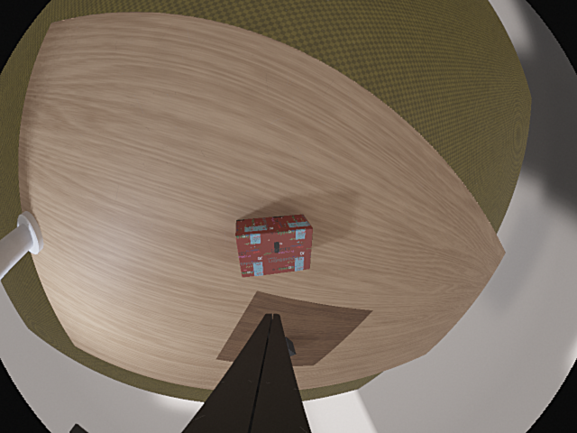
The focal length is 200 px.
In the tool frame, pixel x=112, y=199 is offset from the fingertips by 23.7 cm left, 6.7 cm up and 9.8 cm forward.
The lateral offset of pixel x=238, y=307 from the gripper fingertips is 8.3 cm left.
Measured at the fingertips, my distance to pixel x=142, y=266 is 26.2 cm.
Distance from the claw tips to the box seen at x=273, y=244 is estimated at 12.5 cm.
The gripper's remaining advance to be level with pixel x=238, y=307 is 19.1 cm.
